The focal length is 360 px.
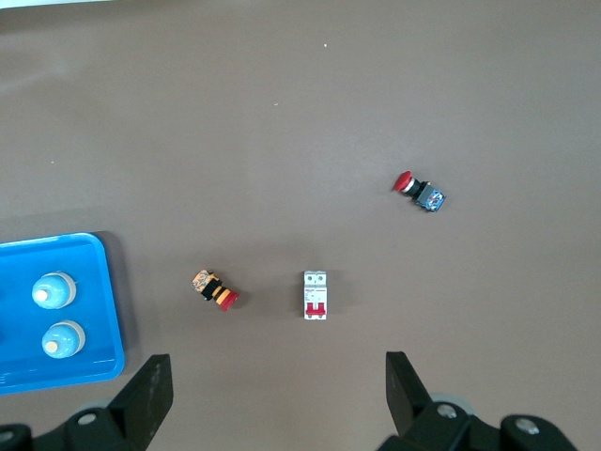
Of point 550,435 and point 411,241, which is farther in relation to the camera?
point 411,241

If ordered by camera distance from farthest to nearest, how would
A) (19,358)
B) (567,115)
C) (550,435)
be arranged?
(19,358) > (567,115) > (550,435)

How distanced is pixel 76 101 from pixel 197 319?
1.428 feet

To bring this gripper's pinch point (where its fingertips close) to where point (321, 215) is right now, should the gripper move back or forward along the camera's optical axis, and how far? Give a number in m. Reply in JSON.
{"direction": "forward", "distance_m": 0.466}

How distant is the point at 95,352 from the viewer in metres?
0.656

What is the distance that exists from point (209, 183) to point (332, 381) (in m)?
0.413

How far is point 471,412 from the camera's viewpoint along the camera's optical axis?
0.652 m

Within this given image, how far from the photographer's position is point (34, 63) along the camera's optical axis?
24.36 inches

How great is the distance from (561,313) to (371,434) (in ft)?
1.315

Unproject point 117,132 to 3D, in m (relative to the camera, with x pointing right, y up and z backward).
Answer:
(-0.320, 0.163, -0.625)

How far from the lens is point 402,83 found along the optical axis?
1.997 ft

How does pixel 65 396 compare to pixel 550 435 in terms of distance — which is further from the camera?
pixel 65 396

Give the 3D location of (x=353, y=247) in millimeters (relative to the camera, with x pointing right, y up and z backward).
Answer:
(88, -36, -633)

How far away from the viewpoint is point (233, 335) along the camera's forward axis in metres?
0.649

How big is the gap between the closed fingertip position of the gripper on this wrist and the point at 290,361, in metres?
0.520

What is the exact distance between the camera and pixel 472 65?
60.3 cm

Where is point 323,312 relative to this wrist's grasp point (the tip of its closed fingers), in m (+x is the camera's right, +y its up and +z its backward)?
(0.044, -0.075, -0.412)

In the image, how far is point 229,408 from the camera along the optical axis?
26.01 inches

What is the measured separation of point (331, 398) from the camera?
656 mm

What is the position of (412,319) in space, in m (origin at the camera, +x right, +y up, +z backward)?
(0.194, -0.164, -0.640)

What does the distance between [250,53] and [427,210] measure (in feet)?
1.324

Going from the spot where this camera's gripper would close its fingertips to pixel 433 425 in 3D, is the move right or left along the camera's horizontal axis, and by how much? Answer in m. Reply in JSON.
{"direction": "right", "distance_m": 0.046}

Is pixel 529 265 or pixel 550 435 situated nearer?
pixel 550 435

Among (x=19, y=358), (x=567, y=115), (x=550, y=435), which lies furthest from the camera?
(x=19, y=358)

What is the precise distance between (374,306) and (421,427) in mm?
557

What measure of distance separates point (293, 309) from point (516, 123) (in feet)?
1.632

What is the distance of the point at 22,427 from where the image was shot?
10.0cm
